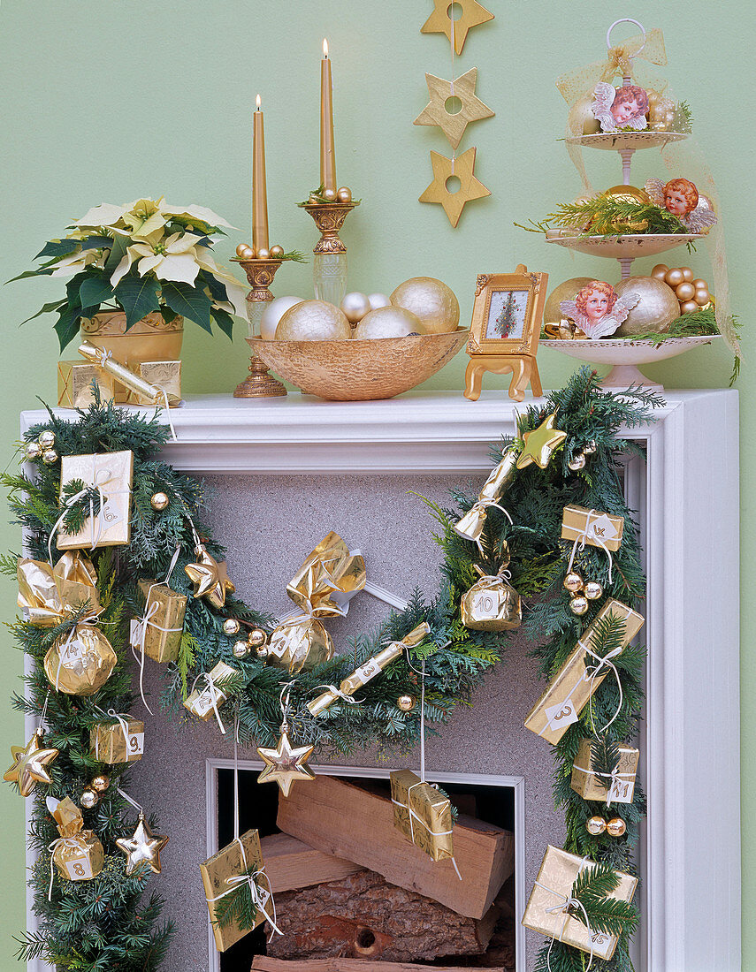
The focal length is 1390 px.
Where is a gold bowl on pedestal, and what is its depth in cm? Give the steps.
Position in the image: (360, 362)
Endpoints: (269, 367), (455, 353)
Apparent size = √((455 - 269)² + (367 - 353)²) = 187 px
Actual size ≈ 26.7 cm
Depth = focal length × actual size / apparent size = 1390 × 26.7 / 187 = 198.5 cm
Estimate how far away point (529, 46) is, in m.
2.15
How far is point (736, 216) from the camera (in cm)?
210.6
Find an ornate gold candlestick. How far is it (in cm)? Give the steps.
Position in the image: (254, 314)
Endpoints: (258, 398), (259, 259)
Apparent size = √((259 - 258)² + (398 - 259)²) = 139 px
Actual size ≈ 21.5 cm
Depth = focal length × actual size / apparent size = 1390 × 21.5 / 139 = 215.0 cm
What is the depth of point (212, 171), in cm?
229.5
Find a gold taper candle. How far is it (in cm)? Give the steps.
Position in the image: (258, 184)
Endpoints: (255, 255), (258, 94)
Apparent size = √((258 - 255)² + (255 - 94)²) = 161 px
Actual size ≈ 24.7 cm
Depth = focal length × actual size / apparent size = 1390 × 24.7 / 161 = 213.2 cm
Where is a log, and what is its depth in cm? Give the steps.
Position in the image: (393, 852)
Endpoints: (279, 801), (503, 883)
Apparent size = √((503 - 279)² + (883 - 801)²) = 239 px
Actual size ≈ 37.1 cm
Depth = focal length × actual size / apparent size = 1390 × 37.1 / 239 = 215.8 cm
